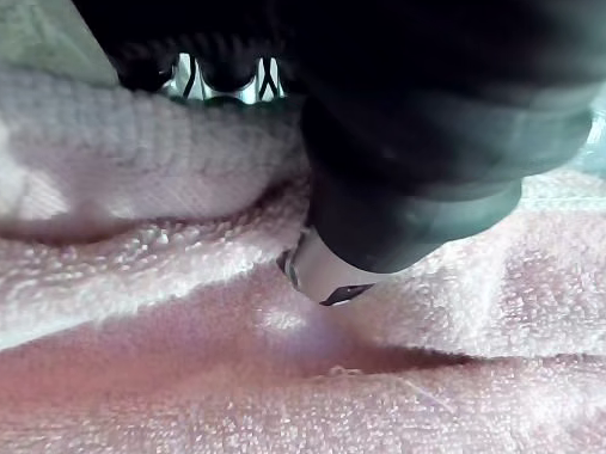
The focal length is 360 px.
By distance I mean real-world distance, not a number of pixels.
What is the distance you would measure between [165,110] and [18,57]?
0.119m

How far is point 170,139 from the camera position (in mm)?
87

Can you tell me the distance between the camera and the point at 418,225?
0.066 meters

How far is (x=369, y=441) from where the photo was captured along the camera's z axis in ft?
0.314

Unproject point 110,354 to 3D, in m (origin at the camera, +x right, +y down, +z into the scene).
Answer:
(-0.054, 0.036, 0.102)

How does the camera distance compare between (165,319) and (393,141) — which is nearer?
(393,141)

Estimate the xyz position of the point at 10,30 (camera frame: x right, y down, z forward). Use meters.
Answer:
(-0.124, -0.083, 0.153)

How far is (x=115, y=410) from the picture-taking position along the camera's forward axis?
3.77 inches

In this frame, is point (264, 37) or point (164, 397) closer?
point (264, 37)

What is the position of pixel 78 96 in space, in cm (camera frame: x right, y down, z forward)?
(-5.8, -3.4, 9.3)

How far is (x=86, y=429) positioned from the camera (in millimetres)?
93

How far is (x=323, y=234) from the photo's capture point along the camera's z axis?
0.072 metres

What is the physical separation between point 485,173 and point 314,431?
0.259 feet

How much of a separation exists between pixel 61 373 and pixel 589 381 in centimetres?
14.8

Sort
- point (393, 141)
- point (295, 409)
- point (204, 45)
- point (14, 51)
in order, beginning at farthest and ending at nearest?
point (14, 51)
point (295, 409)
point (204, 45)
point (393, 141)

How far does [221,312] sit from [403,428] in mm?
59

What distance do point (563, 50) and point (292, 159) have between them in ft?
0.184

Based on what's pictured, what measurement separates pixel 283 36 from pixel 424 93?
0.028 meters

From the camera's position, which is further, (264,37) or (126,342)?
(126,342)

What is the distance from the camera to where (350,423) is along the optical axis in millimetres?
97

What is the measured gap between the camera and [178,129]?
0.288ft

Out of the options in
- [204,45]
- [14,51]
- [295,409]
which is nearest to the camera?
[204,45]

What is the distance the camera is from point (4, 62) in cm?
9.6
